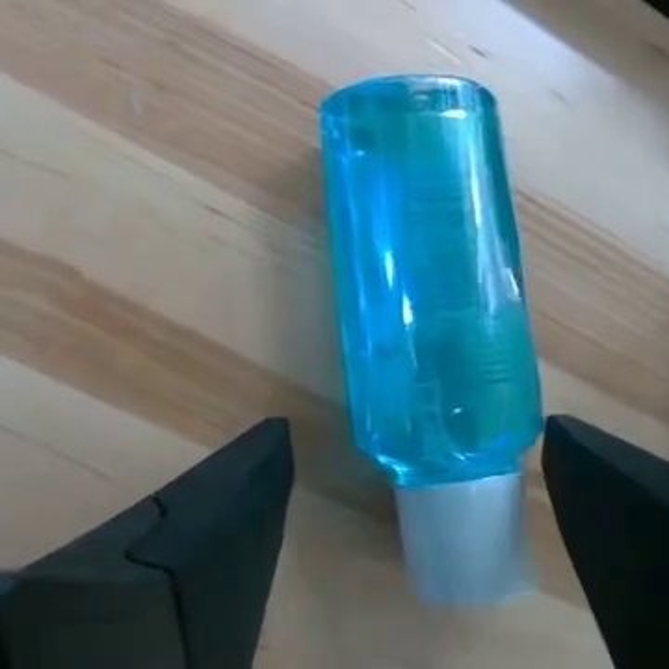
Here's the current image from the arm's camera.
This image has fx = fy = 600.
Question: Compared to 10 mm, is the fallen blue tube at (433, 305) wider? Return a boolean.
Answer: true

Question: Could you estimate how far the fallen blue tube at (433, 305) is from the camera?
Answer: The fallen blue tube at (433, 305) sits about 3.3 in away.

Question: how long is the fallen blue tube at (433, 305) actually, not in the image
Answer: close to 3.2 in

